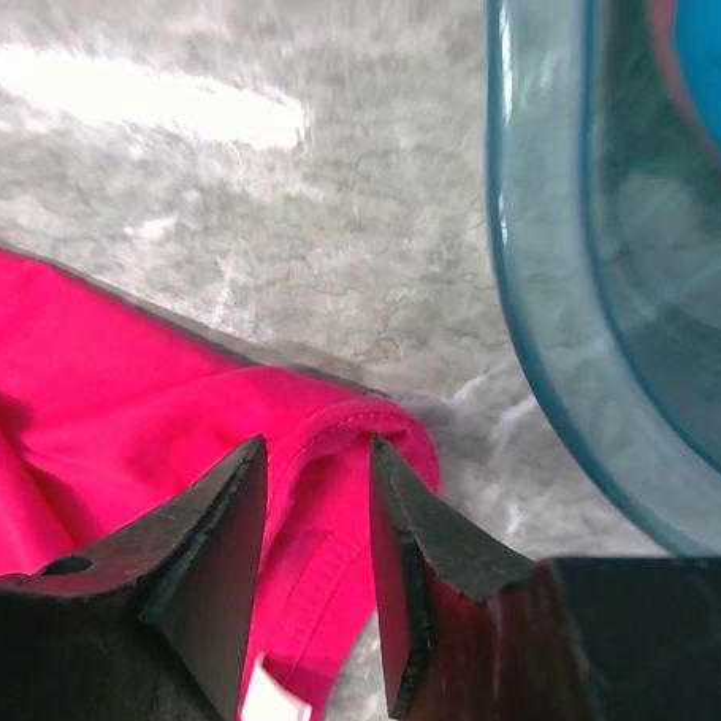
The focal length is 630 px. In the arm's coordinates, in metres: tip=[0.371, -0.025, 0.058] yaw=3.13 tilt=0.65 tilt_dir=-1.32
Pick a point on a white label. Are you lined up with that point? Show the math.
White label: pixel (273, 717)
Where the gripper would land if it went straight down: (330, 430)
Offset right in the image: about -0.023 m
Offset up in the image: about -0.107 m
Image right, in the arm's axes = (cos(yaw), sin(yaw)) = (cos(3.13), sin(3.13)) = (-1.000, 0.012)
Image up, in the arm's axes = (-sin(yaw), cos(yaw)) = (-0.012, -1.000)
Move = offset right * image right + offset up * image up = -0.023 * (-1.000, 0.012) + (-0.107) * (-0.012, -1.000) = (0.024, 0.107) m
New position = tip + move = (0.371, -0.025) + (0.024, 0.107) = (0.395, 0.082) m
Length of the move = sqrt(0.024^2 + 0.107^2) = 0.110 m
Lined up (within 0.02 m)? 0.110 >= 0.02, so no
